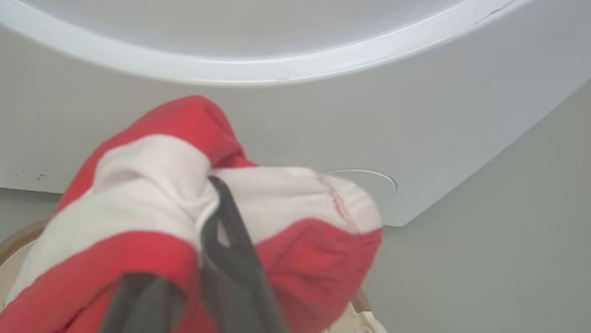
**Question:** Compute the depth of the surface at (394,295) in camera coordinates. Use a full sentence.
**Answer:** The surface at (394,295) is at a depth of 55.2 centimeters.

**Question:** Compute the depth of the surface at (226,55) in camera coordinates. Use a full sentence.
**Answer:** The depth of the surface at (226,55) is 33.2 centimeters.

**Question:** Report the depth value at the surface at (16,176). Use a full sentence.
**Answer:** From the lens, the surface at (16,176) is about 41.4 centimeters away.

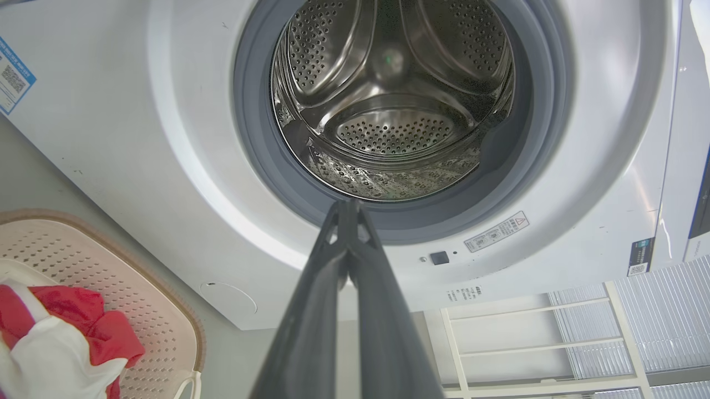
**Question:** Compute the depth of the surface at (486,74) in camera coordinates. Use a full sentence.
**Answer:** The surface at (486,74) is at a depth of 58.1 centimeters.

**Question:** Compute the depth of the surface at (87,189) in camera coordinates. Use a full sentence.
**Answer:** The depth of the surface at (87,189) is 39.6 centimeters.

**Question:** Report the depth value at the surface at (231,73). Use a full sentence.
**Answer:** From the lens, the surface at (231,73) is about 28.3 centimeters away.

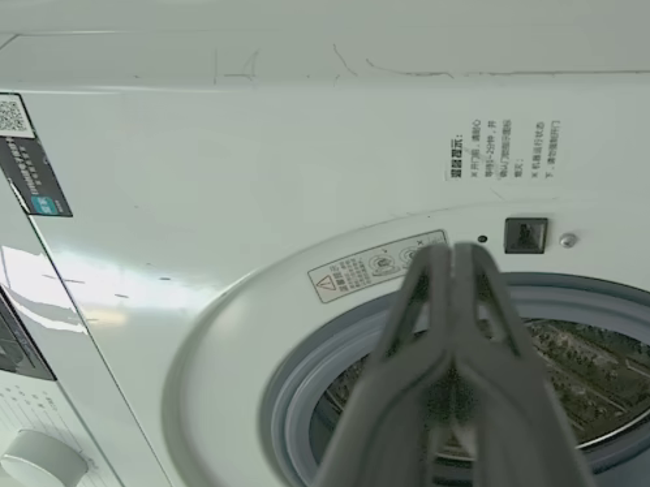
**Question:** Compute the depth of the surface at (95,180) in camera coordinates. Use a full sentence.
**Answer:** The surface at (95,180) is at a depth of 31.2 centimeters.

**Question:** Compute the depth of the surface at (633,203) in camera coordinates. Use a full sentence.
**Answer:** The depth of the surface at (633,203) is 27.4 centimeters.

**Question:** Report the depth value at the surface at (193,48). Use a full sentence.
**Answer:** From the lens, the surface at (193,48) is about 29.5 centimeters away.

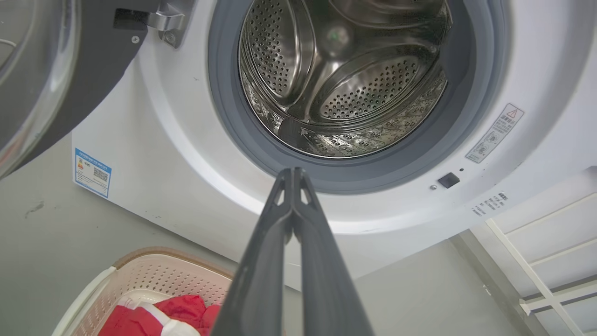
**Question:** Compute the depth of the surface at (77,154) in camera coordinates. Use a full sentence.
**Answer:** The surface at (77,154) is at a depth of 39.2 centimeters.

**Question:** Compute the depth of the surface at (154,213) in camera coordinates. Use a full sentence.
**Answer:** The depth of the surface at (154,213) is 46.8 centimeters.

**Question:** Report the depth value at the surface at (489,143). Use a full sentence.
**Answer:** From the lens, the surface at (489,143) is about 29.0 centimeters away.

